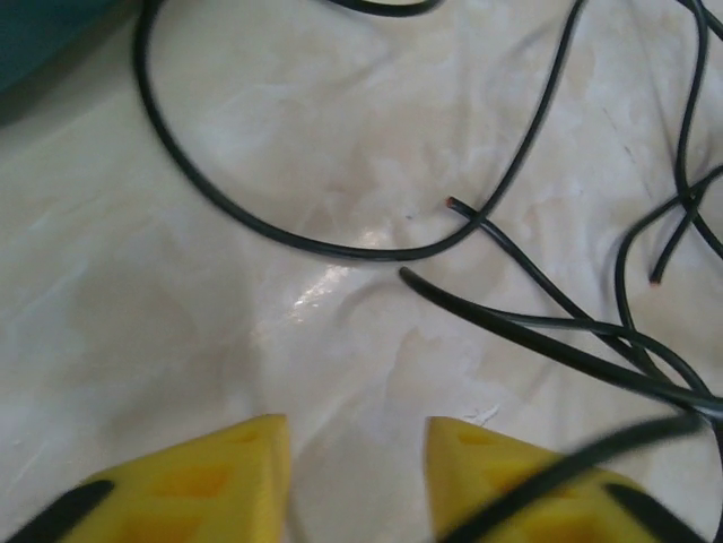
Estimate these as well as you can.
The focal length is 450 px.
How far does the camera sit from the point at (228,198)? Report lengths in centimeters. 10.8
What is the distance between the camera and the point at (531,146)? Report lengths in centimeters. 14.6
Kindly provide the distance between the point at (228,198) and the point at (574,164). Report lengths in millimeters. 116
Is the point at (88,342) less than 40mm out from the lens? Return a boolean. false
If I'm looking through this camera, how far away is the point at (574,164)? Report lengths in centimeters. 15.1
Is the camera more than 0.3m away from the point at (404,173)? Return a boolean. false
